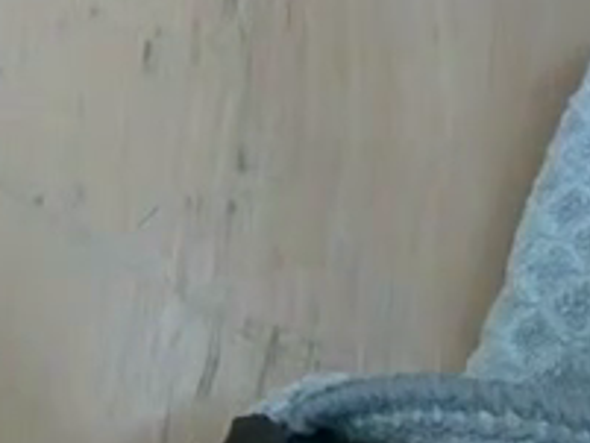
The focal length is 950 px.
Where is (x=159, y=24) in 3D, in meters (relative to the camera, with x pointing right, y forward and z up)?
(-0.021, 0.147, 0.030)

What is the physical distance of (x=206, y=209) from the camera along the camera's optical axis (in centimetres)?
14.3

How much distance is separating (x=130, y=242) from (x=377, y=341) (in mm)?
41

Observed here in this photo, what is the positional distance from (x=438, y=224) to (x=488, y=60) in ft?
0.098

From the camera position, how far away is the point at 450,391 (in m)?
0.110

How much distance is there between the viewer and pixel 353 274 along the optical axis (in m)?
0.148

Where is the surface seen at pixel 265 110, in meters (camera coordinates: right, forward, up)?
(-0.005, 0.149, 0.017)

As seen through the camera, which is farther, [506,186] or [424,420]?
[506,186]

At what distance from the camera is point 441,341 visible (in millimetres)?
150

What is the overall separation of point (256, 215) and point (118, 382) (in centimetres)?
3.3

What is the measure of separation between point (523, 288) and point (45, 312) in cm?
6.8

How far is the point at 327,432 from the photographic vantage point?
104 mm

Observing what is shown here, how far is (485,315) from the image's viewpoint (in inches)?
6.04

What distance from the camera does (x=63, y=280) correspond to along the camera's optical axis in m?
0.134

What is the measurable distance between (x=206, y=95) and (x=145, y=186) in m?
0.018

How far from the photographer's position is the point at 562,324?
0.133 metres

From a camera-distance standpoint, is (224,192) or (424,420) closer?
(424,420)

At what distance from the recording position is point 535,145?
16.3 cm

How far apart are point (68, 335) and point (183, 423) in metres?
0.021

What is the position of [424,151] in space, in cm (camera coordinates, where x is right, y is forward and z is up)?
(2.0, 15.6, 1.1)
